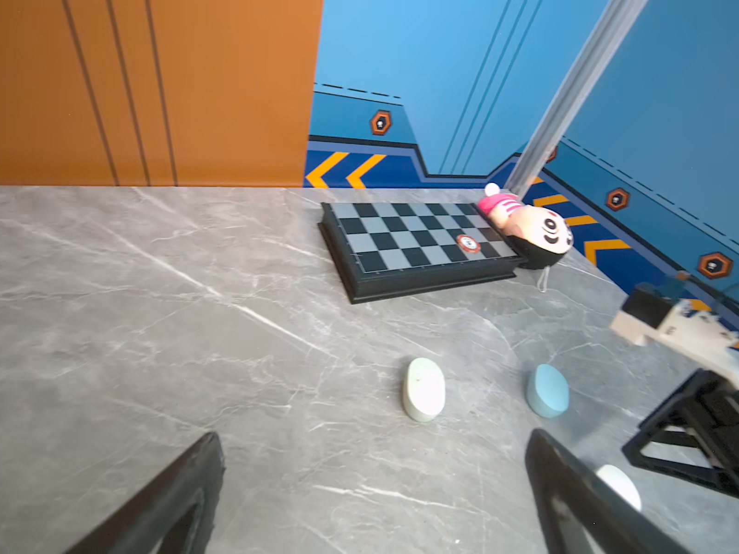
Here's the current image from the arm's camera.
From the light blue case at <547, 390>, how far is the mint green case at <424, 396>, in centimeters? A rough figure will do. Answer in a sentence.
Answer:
Between the light blue case at <547, 390> and the mint green case at <424, 396>, the distance is 16 centimeters.
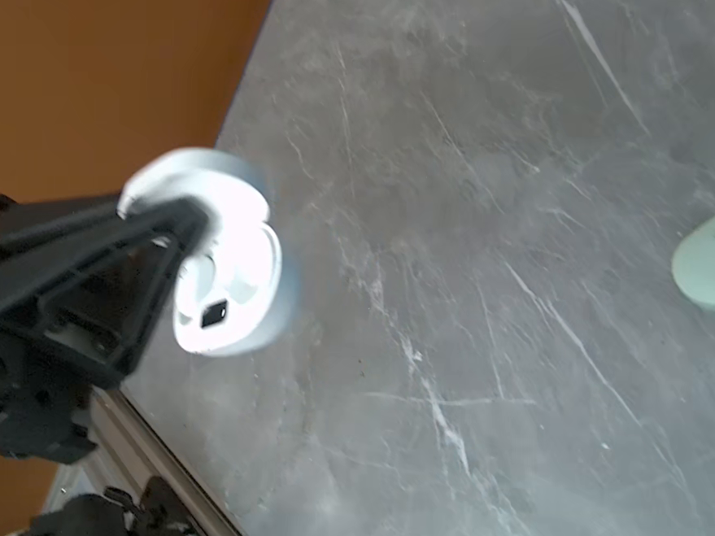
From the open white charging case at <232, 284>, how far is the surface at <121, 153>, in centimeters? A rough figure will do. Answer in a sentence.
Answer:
Between the open white charging case at <232, 284> and the surface at <121, 153>, the distance is 56 centimeters.
